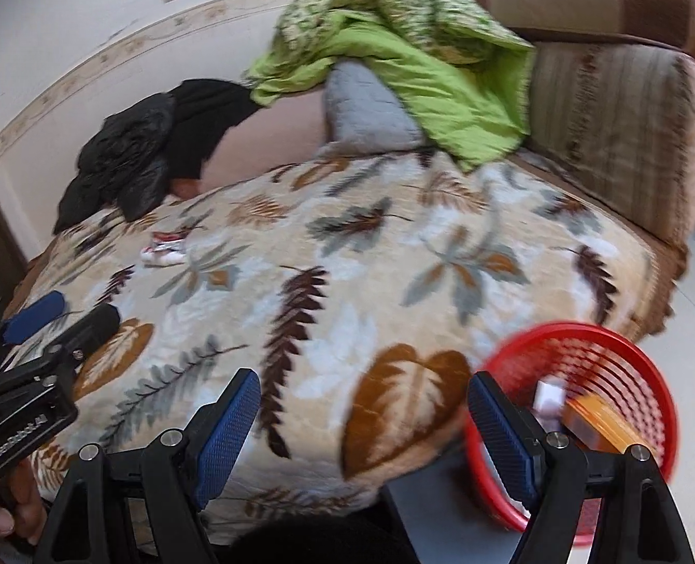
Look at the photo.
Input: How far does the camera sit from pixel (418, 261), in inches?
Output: 14.7 in
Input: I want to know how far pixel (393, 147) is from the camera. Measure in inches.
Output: 26.9 in
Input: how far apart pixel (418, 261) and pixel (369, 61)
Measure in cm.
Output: 61.1 cm
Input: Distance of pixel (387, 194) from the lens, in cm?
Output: 53.9 cm
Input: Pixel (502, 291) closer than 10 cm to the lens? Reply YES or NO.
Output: NO
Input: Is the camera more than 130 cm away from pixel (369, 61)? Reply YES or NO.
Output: NO
